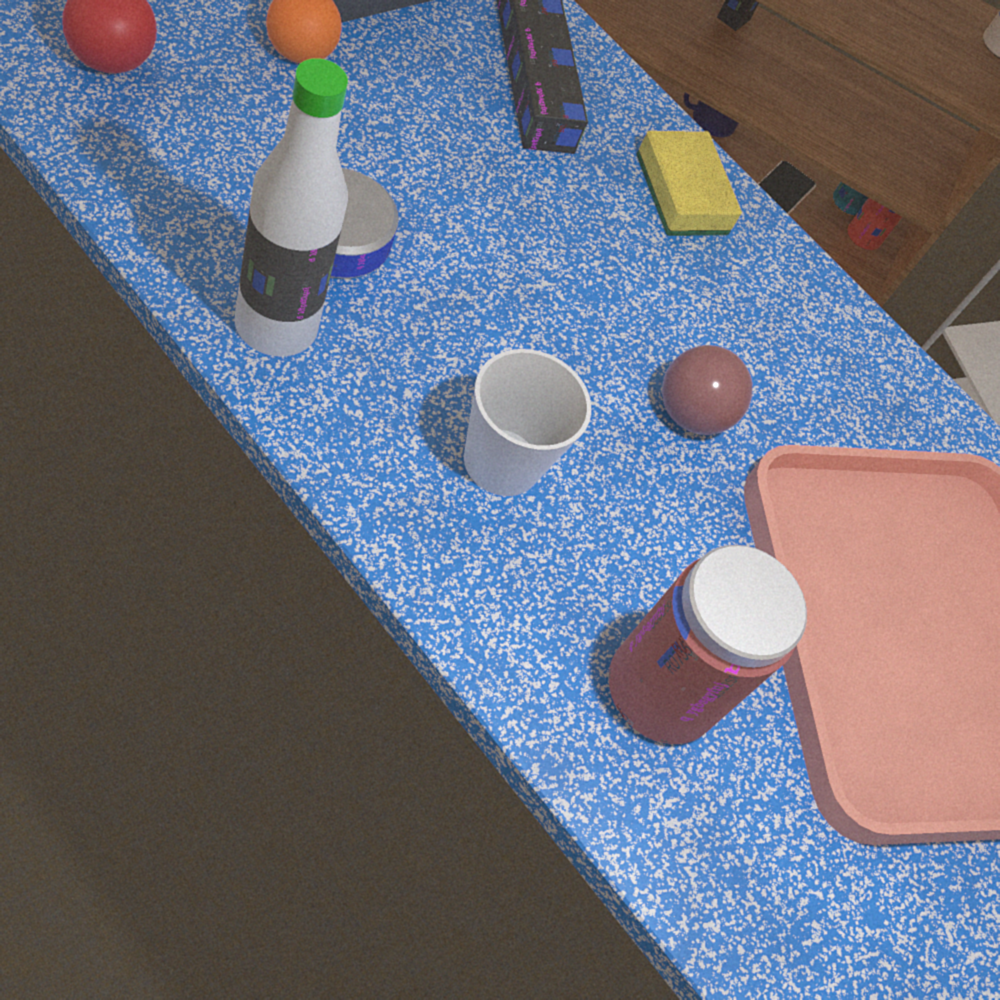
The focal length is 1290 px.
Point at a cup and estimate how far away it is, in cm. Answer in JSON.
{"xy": [525, 413], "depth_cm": 91.3}
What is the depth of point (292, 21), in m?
1.022
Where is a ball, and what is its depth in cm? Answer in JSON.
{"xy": [707, 389], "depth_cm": 92.6}
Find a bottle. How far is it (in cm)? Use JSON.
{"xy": [295, 219], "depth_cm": 79.7}
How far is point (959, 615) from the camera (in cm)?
95.3
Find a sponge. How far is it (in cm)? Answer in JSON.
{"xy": [688, 183], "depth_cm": 107.3}
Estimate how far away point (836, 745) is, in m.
0.871
